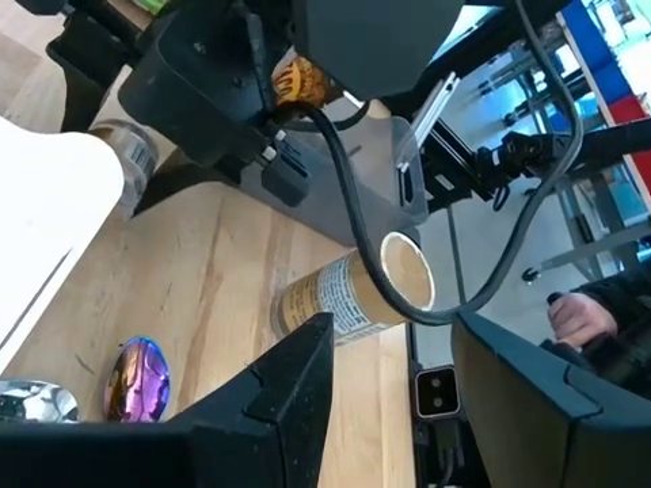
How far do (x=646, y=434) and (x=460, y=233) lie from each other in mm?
2798

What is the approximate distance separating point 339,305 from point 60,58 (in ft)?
0.654

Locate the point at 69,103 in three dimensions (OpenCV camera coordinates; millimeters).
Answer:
(-129, -71, 229)

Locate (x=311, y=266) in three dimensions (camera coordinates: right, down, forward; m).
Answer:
(-0.012, 0.020, 0.390)

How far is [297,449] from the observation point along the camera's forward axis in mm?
68

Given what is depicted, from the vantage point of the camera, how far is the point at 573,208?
11.469 ft

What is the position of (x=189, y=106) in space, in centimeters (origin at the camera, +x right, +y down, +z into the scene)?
(-5.4, -5.5, 17.7)

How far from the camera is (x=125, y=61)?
0.215 meters

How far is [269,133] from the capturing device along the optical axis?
19.4 centimetres

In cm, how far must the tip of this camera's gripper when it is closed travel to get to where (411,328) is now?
36.8

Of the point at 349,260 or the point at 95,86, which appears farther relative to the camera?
the point at 349,260

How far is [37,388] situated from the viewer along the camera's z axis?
20.0cm

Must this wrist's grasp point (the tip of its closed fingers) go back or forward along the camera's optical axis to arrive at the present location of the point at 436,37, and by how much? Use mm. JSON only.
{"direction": "forward", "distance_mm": 56}

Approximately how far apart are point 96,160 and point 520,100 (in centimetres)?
436.0

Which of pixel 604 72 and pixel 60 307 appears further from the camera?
pixel 604 72

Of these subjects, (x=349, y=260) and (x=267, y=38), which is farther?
(x=349, y=260)

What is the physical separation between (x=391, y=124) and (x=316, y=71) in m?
0.175

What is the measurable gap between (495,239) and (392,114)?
270.5cm

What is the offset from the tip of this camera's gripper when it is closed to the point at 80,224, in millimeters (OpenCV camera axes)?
(-127, -29, 95)

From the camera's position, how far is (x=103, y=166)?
0.199m

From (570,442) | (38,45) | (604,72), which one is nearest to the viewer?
(570,442)

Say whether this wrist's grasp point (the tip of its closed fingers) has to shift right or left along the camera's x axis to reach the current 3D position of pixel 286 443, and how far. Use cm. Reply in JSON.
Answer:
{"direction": "left", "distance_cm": 2.2}

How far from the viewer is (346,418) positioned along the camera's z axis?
0.350m

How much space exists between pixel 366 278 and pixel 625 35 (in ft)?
14.074

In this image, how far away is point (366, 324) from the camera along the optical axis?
0.288 meters

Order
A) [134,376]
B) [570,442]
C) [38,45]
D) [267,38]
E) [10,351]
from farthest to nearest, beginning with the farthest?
1. [38,45]
2. [134,376]
3. [267,38]
4. [10,351]
5. [570,442]

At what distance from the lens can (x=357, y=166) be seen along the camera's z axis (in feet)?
1.642
